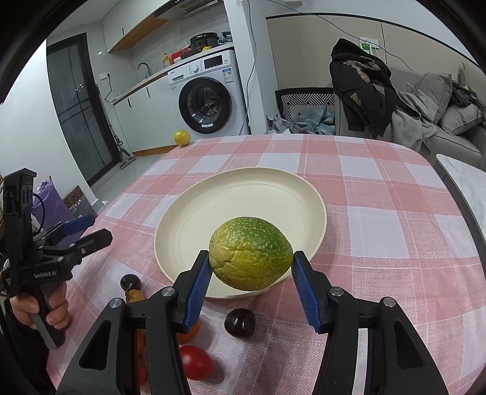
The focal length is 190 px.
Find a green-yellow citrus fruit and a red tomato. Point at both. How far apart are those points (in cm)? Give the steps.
Green-yellow citrus fruit: at (250, 252), depth ~ 9.7 cm
Red tomato: at (197, 362), depth ~ 9.6 cm
Offset across the image ~ 9.5 cm
Depth offset = 9.7 - 9.6 = 0.1 cm
Distance = sqrt(offset across the image**2 + depth offset**2) = sqrt(9.5**2 + 0.1**2) = 9.5 cm
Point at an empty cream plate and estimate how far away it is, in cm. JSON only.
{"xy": [212, 206], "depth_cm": 25.7}
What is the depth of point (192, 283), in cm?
8.2
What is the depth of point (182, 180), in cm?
34.6
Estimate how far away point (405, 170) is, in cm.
25.1
